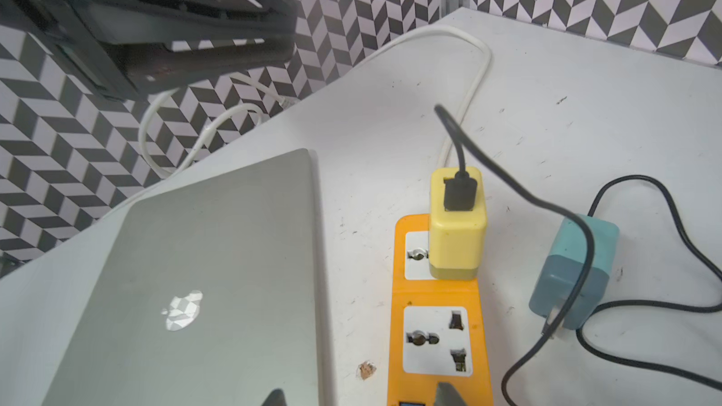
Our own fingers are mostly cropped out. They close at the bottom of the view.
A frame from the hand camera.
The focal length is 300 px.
Q: How far past the fingertips, in the pointing direction, is the laptop? Reply in plain English.
A: I'd say 10.3 centimetres.
Q: How far past the fingertips, in the pointing direction, is the orange power strip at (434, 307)? Reply in plain English.
A: I'd say 6.6 centimetres.
Q: How far past the fingertips, in the pointing direction, is the teal charger? Reply in plain English.
A: I'd say 6.7 centimetres.
Q: Aligning with the teal charger. Lateral correction? Vertical correction? Reply in plain English.
A: Adjust 10.7 centimetres to the right and 0.2 centimetres up.
Q: Should the TCP slide left or right to align with the laptop? Reply in plain English.
A: It's left for the laptop.
Q: Test item: indicate whether the orange power strip is located left or right of the gripper. Reply in plain English.
A: Right!
